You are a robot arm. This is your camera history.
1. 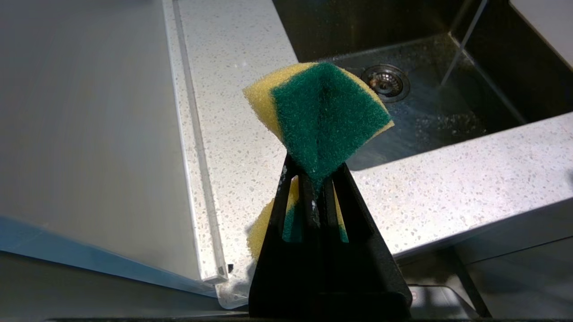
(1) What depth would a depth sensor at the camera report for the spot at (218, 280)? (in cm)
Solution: 28.6 centimetres
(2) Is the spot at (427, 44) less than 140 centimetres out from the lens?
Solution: yes
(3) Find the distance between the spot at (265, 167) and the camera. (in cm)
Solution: 34.7 centimetres
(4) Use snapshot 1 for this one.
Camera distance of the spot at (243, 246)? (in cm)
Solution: 30.5 centimetres
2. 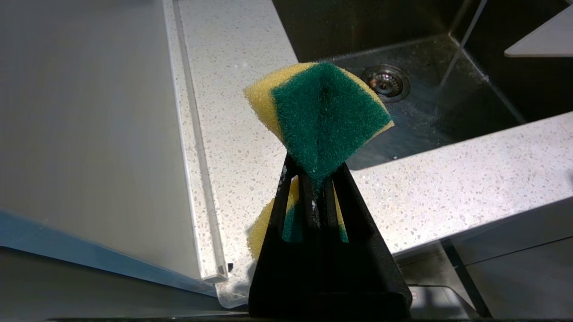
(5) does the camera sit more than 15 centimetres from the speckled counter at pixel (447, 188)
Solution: yes
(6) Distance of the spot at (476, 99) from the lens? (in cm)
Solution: 67.7 centimetres
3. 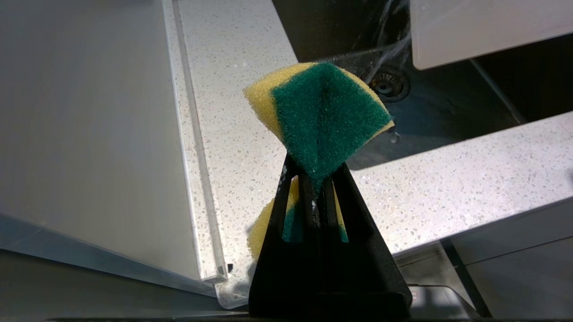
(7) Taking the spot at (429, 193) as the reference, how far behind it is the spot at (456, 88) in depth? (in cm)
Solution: 36.8 centimetres
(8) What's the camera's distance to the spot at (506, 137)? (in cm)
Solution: 35.2 centimetres
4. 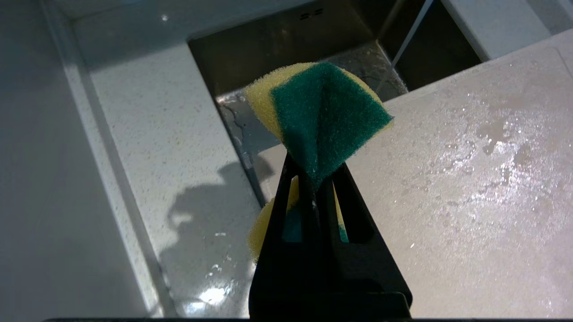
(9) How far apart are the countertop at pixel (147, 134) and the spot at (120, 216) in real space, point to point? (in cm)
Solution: 13.8 centimetres
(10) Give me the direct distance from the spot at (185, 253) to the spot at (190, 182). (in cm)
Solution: 10.0 centimetres
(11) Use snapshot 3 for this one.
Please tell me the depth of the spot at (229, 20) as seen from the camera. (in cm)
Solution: 48.3 centimetres
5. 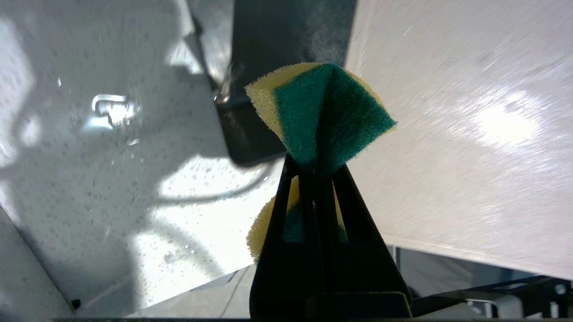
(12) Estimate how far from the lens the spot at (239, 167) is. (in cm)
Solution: 25.6 centimetres
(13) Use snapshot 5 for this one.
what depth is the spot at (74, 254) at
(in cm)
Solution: 23.1 centimetres
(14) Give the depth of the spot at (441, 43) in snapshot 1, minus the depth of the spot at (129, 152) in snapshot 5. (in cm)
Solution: 53.3 centimetres
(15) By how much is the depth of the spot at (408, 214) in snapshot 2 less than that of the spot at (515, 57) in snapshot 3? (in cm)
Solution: 31.8 centimetres
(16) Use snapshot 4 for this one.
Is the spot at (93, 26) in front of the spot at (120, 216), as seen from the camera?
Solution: no
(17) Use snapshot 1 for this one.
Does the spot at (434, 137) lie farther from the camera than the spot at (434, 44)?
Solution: no
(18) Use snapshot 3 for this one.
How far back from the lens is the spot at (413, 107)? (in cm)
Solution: 66.8 centimetres
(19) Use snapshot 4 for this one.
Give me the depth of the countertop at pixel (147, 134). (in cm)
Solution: 44.8 centimetres
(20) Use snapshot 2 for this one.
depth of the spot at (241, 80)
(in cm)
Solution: 41.9 centimetres
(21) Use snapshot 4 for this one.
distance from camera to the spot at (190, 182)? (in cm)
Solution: 43.2 centimetres
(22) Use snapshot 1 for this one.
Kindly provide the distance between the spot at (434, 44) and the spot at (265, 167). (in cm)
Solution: 66.1 centimetres
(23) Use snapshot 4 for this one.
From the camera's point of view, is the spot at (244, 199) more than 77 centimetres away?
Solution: no
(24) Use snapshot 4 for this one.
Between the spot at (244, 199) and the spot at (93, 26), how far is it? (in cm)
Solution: 38.2 centimetres
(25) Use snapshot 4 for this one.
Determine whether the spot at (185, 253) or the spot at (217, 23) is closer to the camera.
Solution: the spot at (185, 253)
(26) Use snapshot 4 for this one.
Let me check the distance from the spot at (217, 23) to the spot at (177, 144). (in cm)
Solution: 23.3 centimetres
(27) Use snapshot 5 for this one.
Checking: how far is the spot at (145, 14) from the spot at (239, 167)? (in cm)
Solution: 13.2 centimetres
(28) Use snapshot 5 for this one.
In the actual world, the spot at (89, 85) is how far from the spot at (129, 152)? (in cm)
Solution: 5.3 centimetres
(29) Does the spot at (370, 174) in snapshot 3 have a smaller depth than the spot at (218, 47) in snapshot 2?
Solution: yes
